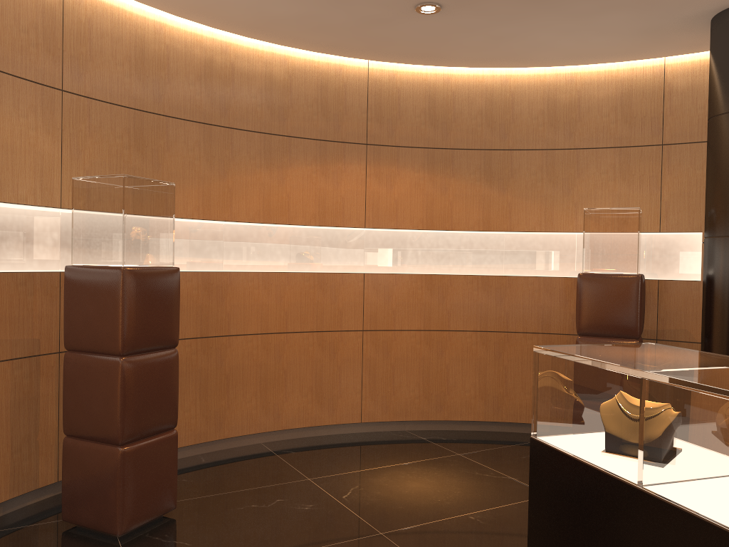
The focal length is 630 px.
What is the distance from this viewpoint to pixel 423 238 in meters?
5.77

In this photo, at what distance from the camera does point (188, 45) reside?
478 cm

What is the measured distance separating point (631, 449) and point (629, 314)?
290cm

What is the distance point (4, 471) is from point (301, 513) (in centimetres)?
176

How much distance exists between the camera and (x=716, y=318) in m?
4.31

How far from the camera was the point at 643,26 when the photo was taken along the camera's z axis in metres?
4.61

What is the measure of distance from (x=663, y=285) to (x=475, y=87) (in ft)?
7.86

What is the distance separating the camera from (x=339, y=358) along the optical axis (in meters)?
5.60

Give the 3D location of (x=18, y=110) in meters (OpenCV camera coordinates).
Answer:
(-2.04, -0.96, 3.73)

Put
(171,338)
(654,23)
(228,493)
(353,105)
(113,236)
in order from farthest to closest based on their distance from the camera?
(353,105), (654,23), (228,493), (171,338), (113,236)

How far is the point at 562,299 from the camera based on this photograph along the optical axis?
18.7 ft

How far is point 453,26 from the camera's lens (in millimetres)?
4690

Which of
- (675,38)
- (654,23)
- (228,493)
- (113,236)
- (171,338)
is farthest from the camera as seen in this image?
(675,38)

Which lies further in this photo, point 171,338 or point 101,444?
point 171,338

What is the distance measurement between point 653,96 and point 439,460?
3559 millimetres

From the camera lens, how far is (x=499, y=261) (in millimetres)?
5786

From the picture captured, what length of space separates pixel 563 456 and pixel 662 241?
3.63 meters

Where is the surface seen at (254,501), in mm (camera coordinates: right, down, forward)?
(-705, 1463, 4049)

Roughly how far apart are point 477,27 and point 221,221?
246 centimetres

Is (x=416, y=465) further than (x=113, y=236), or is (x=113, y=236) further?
(x=416, y=465)

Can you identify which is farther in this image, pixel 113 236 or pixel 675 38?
pixel 675 38

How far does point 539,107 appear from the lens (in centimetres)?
571

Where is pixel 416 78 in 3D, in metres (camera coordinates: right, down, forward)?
(0.47, -1.76, 5.72)
